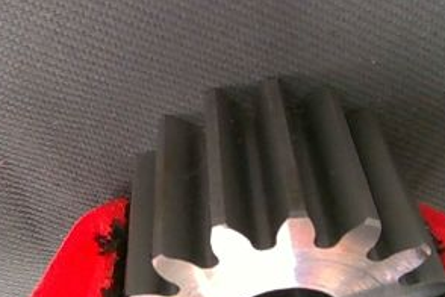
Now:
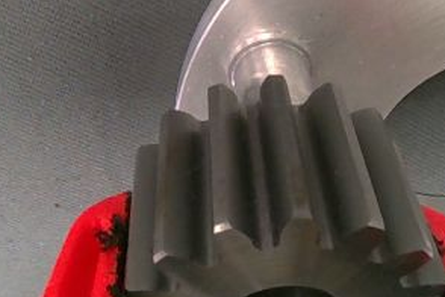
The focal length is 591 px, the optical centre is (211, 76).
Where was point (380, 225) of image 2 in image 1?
on the gripper
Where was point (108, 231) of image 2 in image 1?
on the gripper
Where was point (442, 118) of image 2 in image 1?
out of view
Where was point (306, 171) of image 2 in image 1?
on the gripper
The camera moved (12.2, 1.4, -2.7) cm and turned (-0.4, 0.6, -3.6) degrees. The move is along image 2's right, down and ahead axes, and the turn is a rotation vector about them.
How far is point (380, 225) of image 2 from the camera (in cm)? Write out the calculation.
Same point in image 1: it moves with the camera, so can't triangulate
Depth by eye ≈ 6.7 cm
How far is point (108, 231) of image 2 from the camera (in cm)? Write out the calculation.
Same point in image 1: it moves with the camera, so can't triangulate
Depth by eye ≈ 7.9 cm
